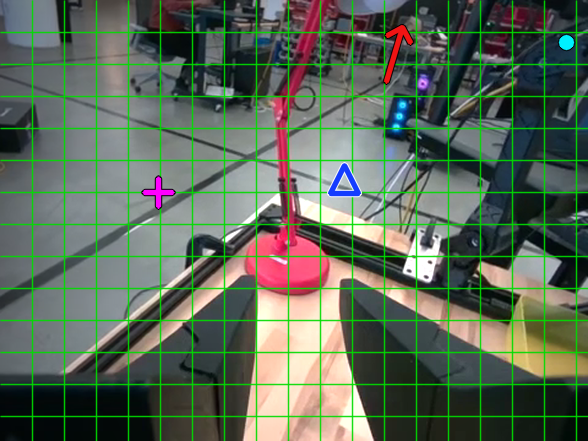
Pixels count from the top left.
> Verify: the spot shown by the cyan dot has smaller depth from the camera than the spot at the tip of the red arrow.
yes
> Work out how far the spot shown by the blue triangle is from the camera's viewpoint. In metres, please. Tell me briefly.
It's roughly 3.21 m from the lens.
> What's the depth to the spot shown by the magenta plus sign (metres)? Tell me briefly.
The camera is 2.53 m from the spot shown by the magenta plus sign.
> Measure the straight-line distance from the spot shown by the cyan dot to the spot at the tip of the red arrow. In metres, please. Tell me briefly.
~6.51 m
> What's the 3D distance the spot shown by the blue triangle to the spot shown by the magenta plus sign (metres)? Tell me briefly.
approx 1.46 m
